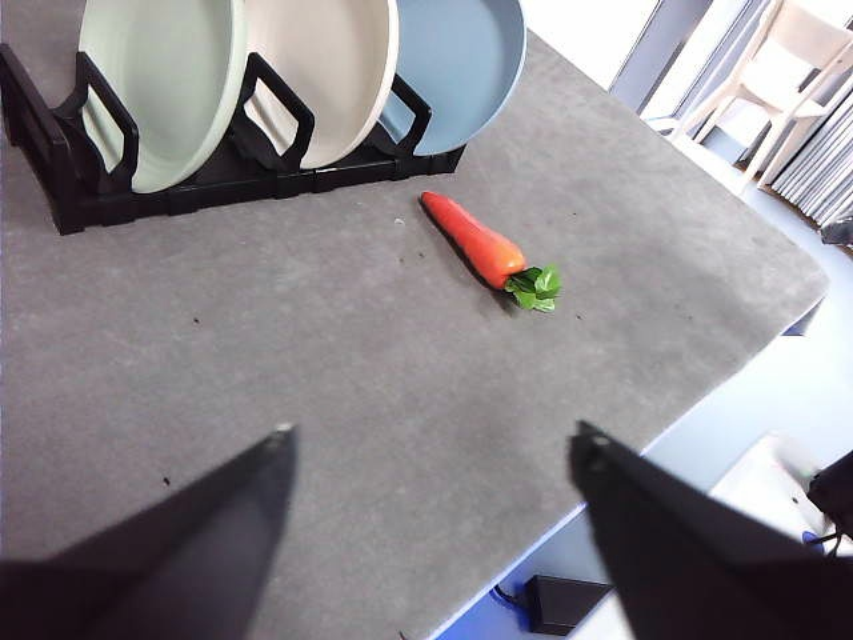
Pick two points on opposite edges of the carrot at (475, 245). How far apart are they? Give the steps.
True size ≈ 15.1 cm
Edges: (430, 215), (555, 298)
Size in the image = sqrt((555 - 430)^2 + (298 - 215)^2) = 150 px
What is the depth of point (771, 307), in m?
0.744
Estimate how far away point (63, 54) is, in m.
0.572
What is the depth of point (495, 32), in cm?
61.1
